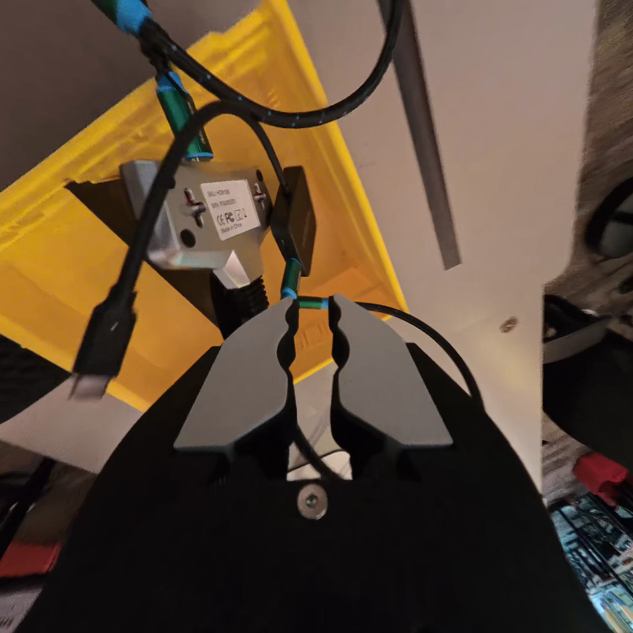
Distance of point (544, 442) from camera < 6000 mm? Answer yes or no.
Yes.
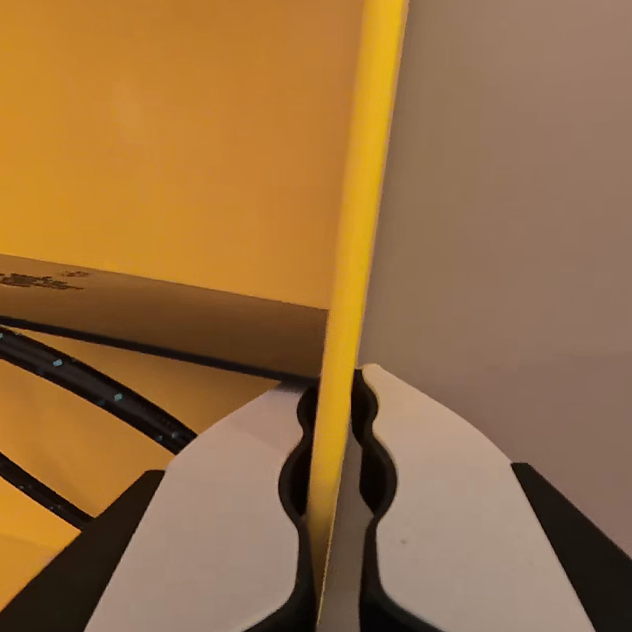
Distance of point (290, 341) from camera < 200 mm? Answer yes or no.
Yes.
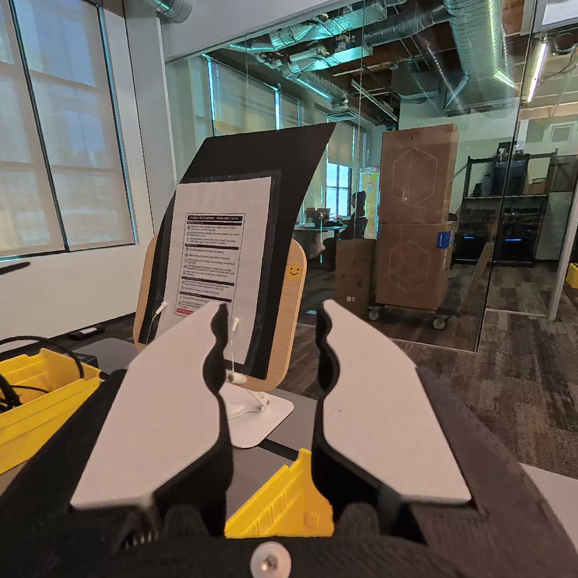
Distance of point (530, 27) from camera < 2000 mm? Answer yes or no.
No.
